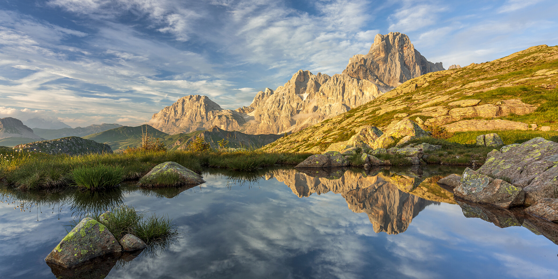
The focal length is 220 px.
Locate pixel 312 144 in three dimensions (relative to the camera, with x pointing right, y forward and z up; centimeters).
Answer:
(1094, 7000, -164)

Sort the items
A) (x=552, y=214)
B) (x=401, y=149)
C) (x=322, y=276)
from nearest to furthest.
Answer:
(x=322, y=276) < (x=552, y=214) < (x=401, y=149)

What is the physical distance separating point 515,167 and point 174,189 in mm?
14596

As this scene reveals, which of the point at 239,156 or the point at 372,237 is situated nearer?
the point at 372,237

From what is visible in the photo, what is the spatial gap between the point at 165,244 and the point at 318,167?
507 inches

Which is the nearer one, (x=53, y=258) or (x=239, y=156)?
(x=53, y=258)

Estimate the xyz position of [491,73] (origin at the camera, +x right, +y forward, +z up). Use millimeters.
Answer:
(76370, 77375, 23715)

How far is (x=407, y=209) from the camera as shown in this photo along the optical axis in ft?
21.4

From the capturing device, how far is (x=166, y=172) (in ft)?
34.0

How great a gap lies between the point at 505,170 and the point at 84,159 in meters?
21.4

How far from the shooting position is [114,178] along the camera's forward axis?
9.59m

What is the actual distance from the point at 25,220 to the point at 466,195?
13755mm

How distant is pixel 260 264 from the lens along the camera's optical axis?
3787 mm

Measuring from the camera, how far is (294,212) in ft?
21.1

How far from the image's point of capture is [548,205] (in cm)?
608

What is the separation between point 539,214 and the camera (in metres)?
6.09

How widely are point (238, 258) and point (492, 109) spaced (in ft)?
180

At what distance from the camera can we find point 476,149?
19.1 metres

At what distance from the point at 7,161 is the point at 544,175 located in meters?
24.7

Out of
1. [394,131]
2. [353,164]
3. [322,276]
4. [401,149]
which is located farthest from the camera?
[394,131]

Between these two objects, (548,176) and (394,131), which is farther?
(394,131)

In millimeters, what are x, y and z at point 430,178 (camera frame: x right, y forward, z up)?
(8201, 11633, -2096)

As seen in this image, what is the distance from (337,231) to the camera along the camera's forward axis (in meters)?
5.11
